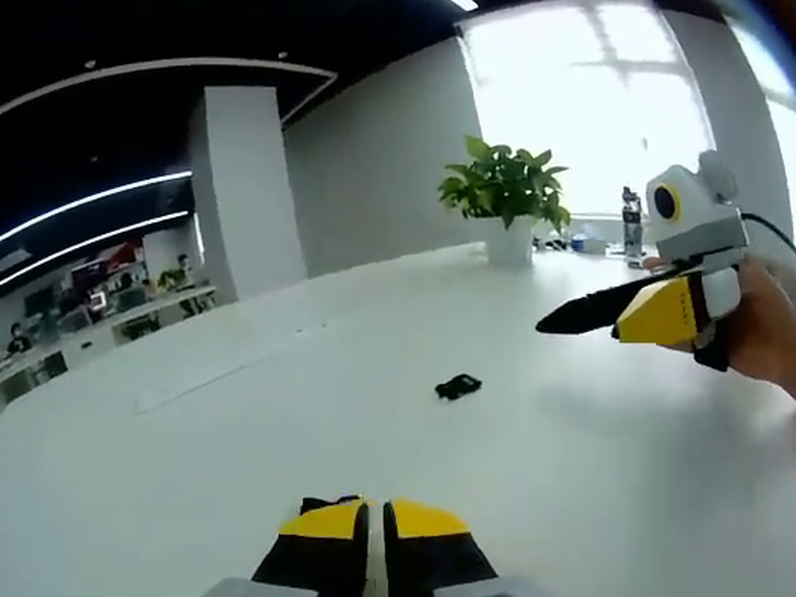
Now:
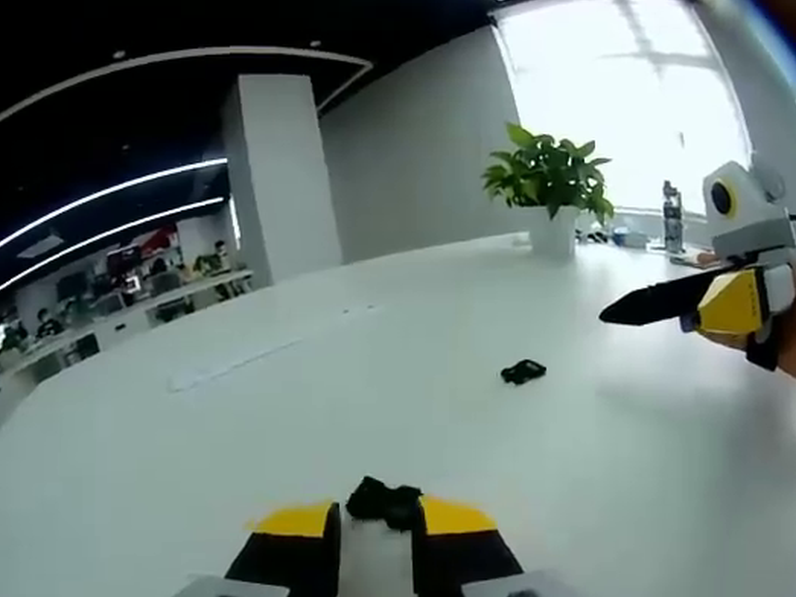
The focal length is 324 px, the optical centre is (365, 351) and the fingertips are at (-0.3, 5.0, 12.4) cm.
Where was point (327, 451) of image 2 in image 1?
[280, 465]
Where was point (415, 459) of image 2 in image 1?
[368, 469]
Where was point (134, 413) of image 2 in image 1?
[102, 432]
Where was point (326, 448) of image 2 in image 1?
[278, 463]
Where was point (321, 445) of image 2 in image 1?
[274, 460]
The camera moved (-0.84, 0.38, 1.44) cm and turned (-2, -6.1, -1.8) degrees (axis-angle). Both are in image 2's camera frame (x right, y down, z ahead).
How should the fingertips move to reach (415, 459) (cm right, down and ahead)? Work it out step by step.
Match in image 1: (368, 469)
Lens distortion: too large to triangulate
Depth by eye: about 15.0 cm
Right of the camera: about 2.5 cm
Down from the camera: about 5.3 cm
From the fingertips = (right, down, depth) - fingertips = (2.5, 5.3, 15.0) - (-0.3, 5.0, 12.4) = (2.8, 0.3, 2.6) cm
Would the fingertips close on that exact spot? no
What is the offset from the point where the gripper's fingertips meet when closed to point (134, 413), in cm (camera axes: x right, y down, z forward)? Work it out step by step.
Match in image 1: (102, 432)
Lens distortion: too large to triangulate
Depth by eye: about 24.6 cm
Right of the camera: about -22.0 cm
Down from the camera: about 5.9 cm
From the fingertips = (right, down, depth) - fingertips = (-22.0, 5.9, 24.6) - (-0.3, 5.0, 12.4) = (-21.7, 0.9, 12.2) cm
Would the fingertips close on that exact spot? no
